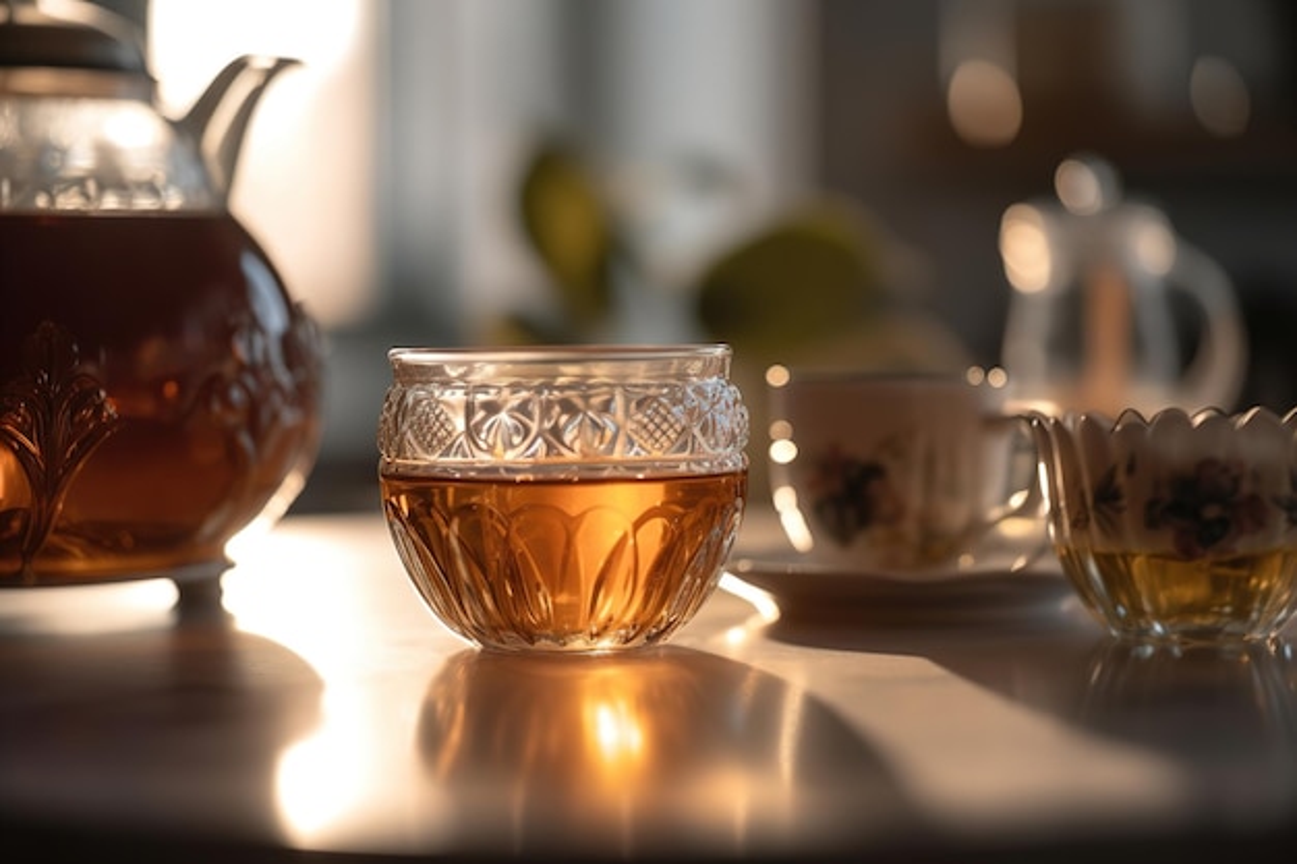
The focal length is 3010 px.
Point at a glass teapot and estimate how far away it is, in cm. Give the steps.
Pixel: (1113, 303)
Endpoints: (1016, 204), (1223, 409)
Apparent size = √((1223 − 1016)² + (409 − 204)²) = 291 px
True size ≈ 14.1 cm
Depth = focal length × true size / apparent size = 3010 × 14.1 / 291 = 145.8 cm
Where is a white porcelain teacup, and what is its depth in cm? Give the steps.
Pixel: (902, 471)
Endpoints: (771, 438), (1043, 504)
Apparent size = √((1043 − 771)² + (504 − 438)²) = 280 px
True size ≈ 8.4 cm
Depth = focal length × true size / apparent size = 3010 × 8.4 / 280 = 90.3 cm
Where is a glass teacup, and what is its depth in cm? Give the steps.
Pixel: (562, 490)
Endpoints: (380, 481), (744, 490)
Apparent size = √((744 − 380)² + (490 − 481)²) = 364 px
True size ≈ 8.9 cm
Depth = focal length × true size / apparent size = 3010 × 8.9 / 364 = 73.6 cm
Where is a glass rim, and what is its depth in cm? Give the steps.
Pixel: (558, 351)
Endpoints: (388, 355), (732, 351)
Apparent size = √((732 − 388)² + (355 − 351)²) = 344 px
True size ≈ 8.5 cm
Depth = focal length × true size / apparent size = 3010 × 8.5 / 344 = 74.4 cm
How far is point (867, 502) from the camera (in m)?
0.91
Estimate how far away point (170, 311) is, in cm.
81.0
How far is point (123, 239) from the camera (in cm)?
81.3
